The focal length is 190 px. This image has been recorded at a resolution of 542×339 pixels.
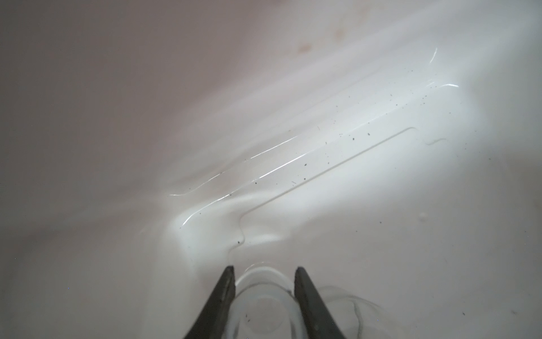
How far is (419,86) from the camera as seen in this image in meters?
0.16

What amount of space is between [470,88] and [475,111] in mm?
19

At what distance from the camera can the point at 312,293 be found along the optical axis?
0.07 m

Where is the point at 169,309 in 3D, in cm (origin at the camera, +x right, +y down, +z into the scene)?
(-7.9, 10.9, 15.8)

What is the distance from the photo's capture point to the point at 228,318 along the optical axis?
0.259ft

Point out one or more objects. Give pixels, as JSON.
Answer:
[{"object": "clear glass vessel", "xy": [257, 281]}]

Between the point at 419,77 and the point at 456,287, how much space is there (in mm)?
167

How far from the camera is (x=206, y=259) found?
158 mm

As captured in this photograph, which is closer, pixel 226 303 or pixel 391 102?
pixel 226 303

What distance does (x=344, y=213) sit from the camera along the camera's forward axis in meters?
0.16

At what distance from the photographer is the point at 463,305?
0.16m

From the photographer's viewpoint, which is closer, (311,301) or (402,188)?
(311,301)

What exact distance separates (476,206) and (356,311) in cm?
13.0

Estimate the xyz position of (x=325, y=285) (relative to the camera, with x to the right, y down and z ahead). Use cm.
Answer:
(5.0, 9.0, 15.7)

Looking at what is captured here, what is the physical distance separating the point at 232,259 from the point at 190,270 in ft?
0.12

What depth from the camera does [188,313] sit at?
158 mm

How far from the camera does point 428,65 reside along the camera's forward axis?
162 millimetres
